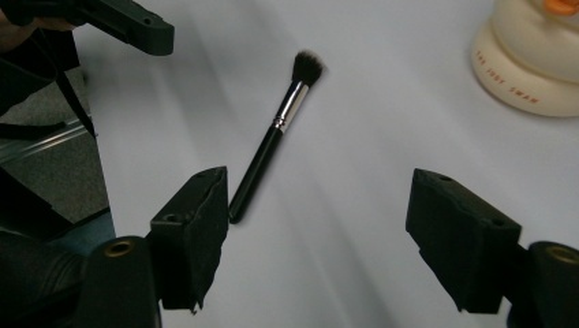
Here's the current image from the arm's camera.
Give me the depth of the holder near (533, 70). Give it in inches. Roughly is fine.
about 7 in
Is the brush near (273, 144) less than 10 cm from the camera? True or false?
false
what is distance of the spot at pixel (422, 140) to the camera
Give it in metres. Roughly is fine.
about 0.21 m
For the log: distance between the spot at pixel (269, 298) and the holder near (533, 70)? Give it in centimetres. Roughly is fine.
about 22 cm
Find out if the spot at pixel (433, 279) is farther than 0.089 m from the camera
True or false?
true
